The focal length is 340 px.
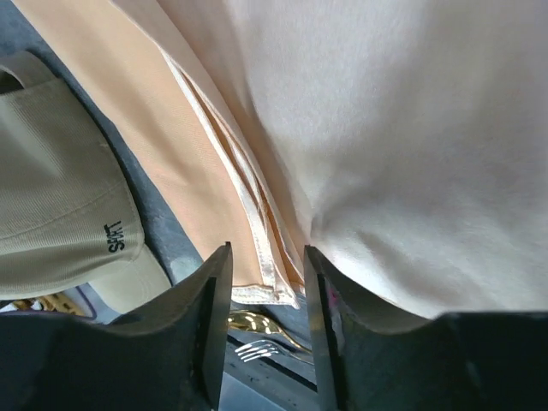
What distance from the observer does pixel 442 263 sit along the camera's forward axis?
0.129 meters

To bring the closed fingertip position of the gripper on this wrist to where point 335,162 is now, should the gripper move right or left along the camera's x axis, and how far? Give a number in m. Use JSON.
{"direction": "right", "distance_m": 0.025}

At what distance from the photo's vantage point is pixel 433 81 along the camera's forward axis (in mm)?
89

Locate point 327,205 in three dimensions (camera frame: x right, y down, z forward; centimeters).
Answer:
(2.3, 0.0, 14.1)

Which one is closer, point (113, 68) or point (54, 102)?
point (113, 68)

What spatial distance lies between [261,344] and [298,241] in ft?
0.573

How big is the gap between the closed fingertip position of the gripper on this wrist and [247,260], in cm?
3.5

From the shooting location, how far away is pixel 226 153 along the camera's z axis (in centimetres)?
13.9

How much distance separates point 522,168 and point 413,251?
2.04 inches

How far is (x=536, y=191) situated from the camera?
93mm

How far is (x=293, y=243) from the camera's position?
16.7 cm

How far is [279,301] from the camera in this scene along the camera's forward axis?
18.9 cm

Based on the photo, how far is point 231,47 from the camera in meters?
0.113

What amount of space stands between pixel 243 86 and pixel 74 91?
0.121 meters

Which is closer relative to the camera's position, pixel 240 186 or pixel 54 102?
pixel 240 186

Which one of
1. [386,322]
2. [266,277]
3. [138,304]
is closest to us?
[386,322]

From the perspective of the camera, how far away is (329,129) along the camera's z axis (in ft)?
0.379

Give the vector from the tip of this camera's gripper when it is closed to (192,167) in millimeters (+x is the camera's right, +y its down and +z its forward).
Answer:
(-36, -39, 9)

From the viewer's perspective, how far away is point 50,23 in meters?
0.136

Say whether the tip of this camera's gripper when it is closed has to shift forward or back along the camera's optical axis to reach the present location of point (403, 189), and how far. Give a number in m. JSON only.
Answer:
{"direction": "back", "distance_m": 0.033}

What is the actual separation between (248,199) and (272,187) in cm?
1.2

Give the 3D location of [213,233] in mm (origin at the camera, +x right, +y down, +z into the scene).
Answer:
(-32, 15, 181)

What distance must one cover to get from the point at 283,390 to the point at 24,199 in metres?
0.308

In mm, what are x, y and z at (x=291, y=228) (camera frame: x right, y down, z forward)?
(9, 10, 161)

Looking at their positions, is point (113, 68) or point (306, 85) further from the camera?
point (113, 68)

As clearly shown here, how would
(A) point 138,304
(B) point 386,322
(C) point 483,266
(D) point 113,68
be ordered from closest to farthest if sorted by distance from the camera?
(B) point 386,322, (C) point 483,266, (D) point 113,68, (A) point 138,304

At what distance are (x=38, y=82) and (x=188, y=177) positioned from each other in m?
0.100
